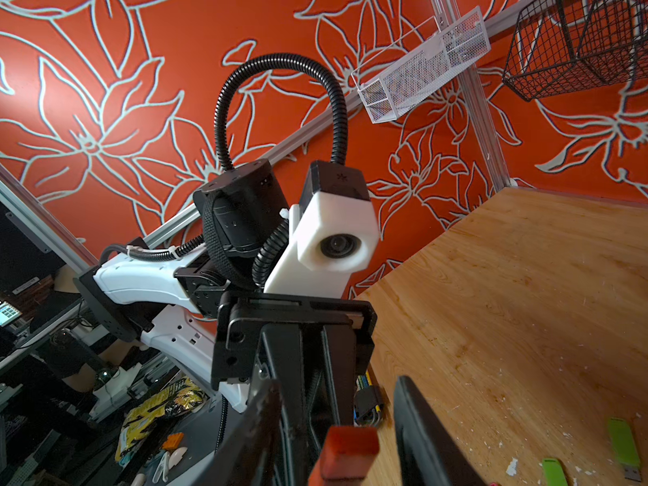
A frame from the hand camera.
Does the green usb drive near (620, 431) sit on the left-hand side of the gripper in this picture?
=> no
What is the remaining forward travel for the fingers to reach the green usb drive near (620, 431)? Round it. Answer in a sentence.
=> Projected onto the approach axis, the distance from the fingertips to the green usb drive near (620, 431) comes to 0.12 metres.
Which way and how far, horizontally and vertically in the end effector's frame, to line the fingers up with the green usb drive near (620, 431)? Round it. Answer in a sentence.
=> In the gripper's own frame, pointing the fingers straight at the green usb drive near (620, 431) calls for a shift of 0.31 metres to the right and 0.22 metres down.
